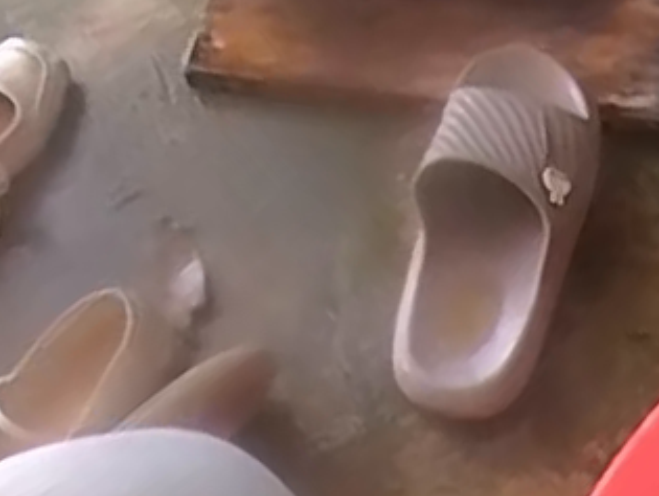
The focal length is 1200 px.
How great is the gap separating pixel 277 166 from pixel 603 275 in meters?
0.244

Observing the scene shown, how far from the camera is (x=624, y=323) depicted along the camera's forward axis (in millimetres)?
778

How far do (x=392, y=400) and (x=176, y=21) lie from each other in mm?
358

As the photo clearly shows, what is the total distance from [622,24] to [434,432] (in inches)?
13.58

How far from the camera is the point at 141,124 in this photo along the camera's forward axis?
90.6 centimetres

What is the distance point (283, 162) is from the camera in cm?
86.5

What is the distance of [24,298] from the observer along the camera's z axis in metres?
0.861

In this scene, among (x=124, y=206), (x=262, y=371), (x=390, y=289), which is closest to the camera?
(x=262, y=371)

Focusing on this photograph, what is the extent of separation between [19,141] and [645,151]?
0.448 meters

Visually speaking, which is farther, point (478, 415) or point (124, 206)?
point (124, 206)

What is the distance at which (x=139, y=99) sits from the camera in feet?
2.998

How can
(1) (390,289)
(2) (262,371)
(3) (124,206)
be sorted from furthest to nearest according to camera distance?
(3) (124,206), (1) (390,289), (2) (262,371)

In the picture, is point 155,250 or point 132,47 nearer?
point 155,250

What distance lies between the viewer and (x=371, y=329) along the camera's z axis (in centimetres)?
78.4

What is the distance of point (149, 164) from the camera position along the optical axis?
0.889 metres

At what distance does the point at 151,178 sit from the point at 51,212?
0.239 ft

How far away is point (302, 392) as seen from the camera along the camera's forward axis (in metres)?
0.774

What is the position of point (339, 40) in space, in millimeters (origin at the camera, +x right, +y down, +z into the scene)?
(8, -155, 898)

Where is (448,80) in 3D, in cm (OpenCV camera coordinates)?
(8.6, -12.1, 86.0)

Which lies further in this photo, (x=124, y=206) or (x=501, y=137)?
(x=124, y=206)

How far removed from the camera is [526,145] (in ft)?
2.524

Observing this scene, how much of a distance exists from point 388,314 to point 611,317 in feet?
0.486

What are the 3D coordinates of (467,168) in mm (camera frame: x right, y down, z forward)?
(89, -51, 768)
